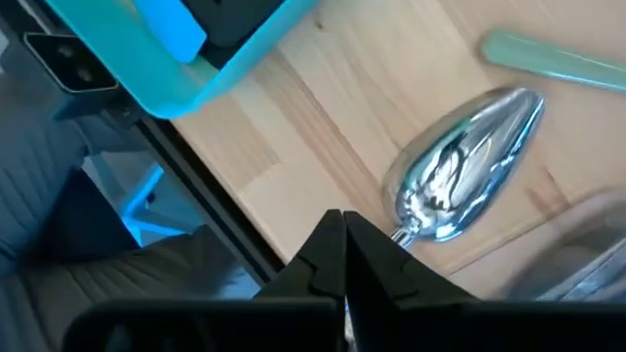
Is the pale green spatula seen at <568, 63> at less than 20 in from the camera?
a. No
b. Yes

b

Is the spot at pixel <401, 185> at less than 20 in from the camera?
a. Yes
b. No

a

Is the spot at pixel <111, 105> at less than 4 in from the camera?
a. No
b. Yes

a

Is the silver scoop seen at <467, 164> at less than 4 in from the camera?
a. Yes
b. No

b

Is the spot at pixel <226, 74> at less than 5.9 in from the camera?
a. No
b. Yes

a

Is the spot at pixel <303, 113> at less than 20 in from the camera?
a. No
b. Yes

b

